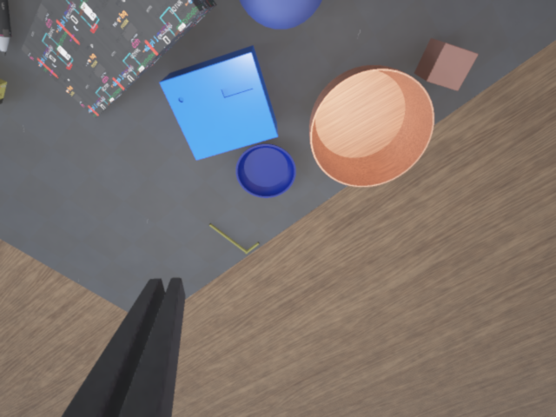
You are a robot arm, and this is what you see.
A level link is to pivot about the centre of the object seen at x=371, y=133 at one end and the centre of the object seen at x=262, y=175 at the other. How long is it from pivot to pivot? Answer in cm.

11.4 centimetres

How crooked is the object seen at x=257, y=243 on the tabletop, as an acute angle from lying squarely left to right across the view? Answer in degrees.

47°

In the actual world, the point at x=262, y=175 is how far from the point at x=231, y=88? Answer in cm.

11.2 centimetres

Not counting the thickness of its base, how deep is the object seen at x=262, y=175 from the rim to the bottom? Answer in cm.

1.1 centimetres

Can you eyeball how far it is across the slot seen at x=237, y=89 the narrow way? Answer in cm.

0.8 centimetres

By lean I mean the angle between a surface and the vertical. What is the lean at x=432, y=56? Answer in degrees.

0°

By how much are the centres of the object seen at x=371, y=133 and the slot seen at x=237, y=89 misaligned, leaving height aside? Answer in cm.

12.7 centimetres

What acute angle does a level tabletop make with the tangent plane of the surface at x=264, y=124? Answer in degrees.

0°

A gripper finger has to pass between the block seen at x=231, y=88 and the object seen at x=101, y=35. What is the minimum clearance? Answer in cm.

1.5 centimetres

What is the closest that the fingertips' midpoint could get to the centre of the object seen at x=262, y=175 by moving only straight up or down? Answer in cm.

10.1 centimetres

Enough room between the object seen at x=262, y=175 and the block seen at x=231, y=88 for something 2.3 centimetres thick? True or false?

false

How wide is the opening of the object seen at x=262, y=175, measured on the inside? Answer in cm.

6.2 centimetres

